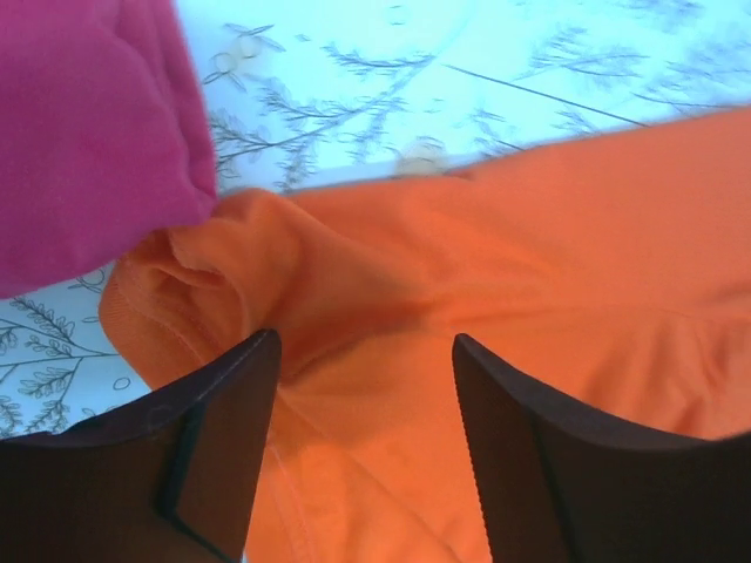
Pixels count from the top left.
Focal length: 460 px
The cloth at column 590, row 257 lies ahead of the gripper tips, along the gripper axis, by 4.4 cm.
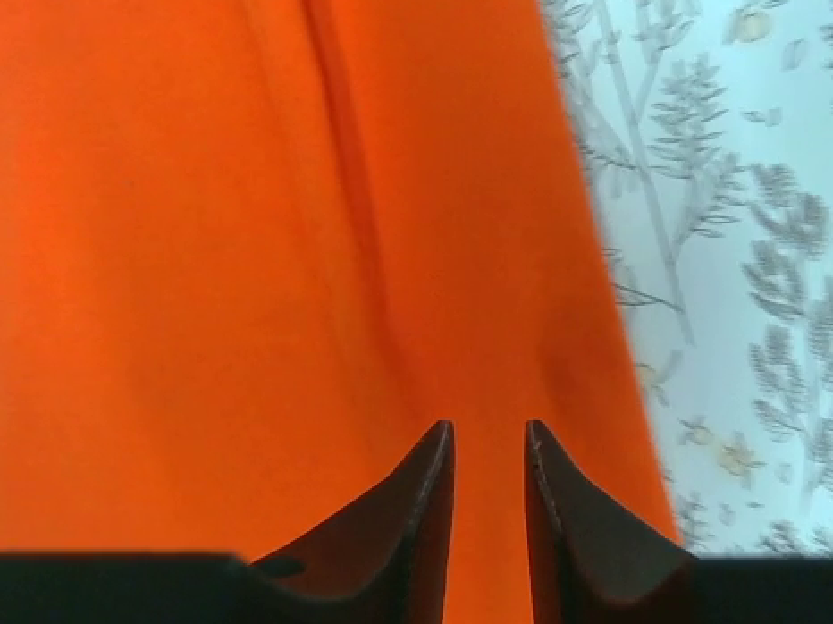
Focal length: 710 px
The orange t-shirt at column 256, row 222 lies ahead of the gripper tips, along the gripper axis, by 8.9 cm.
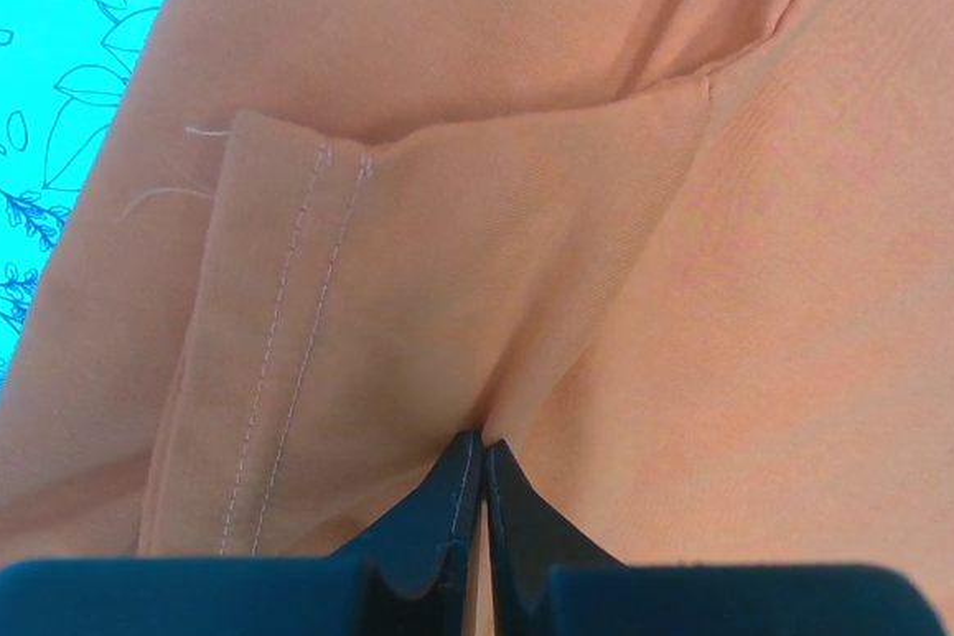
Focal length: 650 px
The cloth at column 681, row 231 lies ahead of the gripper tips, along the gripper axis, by 2.9 cm.
